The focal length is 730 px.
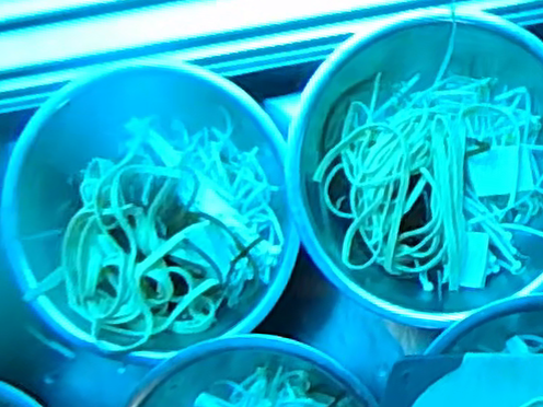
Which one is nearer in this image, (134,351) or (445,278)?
(445,278)

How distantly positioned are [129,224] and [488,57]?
25.0 cm

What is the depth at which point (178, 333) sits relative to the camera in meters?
0.506

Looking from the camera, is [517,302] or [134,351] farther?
[134,351]

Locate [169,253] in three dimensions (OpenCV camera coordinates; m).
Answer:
(-0.058, 0.033, 0.493)

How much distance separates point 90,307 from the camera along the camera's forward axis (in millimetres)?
512

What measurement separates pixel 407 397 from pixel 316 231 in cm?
15.4

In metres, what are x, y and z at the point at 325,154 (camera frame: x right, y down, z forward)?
(0.036, -0.030, 0.477)

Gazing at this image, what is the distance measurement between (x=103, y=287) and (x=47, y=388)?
0.100 meters

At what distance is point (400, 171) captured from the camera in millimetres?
442

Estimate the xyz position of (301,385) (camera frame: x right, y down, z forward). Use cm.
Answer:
(2.0, 12.0, 48.7)

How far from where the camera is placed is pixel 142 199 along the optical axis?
0.503 metres

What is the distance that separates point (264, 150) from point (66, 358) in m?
0.220

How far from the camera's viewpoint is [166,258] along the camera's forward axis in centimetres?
49.4

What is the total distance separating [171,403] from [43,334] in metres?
0.121

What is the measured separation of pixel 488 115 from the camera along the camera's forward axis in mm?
452

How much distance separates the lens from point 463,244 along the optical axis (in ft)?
1.439

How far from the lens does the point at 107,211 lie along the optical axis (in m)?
0.504

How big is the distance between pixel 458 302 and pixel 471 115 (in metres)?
0.119

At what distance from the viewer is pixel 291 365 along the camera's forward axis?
48.4 cm
